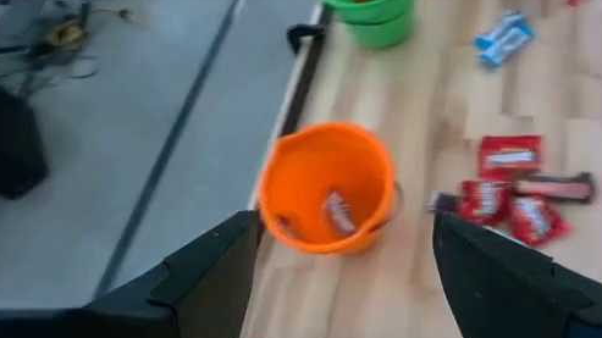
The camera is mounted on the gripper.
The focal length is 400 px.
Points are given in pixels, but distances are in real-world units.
<question>Report the point-to-point distance between pixel [11, 129] and pixel [474, 16].</question>
<answer>234.9 cm.</answer>
<question>So how far away from us is pixel [368, 164] in this picture?</question>
<answer>52.7 cm.</answer>
<question>Relative to pixel [342, 188], how far back does pixel [11, 129] sit?</question>
<answer>153.8 cm.</answer>
<question>If you measured from the camera, would pixel [280, 14] or pixel [474, 16] be closer?</question>
<answer>Pixel [474, 16].</answer>
